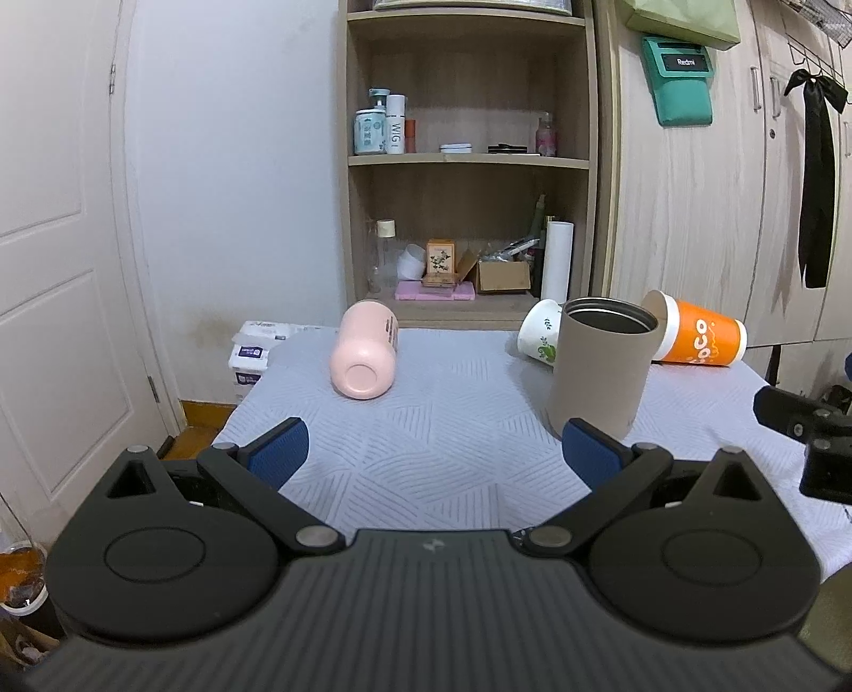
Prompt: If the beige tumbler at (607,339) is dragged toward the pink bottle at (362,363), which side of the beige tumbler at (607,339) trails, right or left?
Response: right

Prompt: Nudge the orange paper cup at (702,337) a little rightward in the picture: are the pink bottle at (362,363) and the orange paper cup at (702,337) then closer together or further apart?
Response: further apart

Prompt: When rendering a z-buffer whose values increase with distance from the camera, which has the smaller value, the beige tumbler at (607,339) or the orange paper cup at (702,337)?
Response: the beige tumbler

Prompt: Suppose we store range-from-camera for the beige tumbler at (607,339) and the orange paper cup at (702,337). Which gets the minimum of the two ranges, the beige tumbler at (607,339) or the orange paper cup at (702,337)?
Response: the beige tumbler

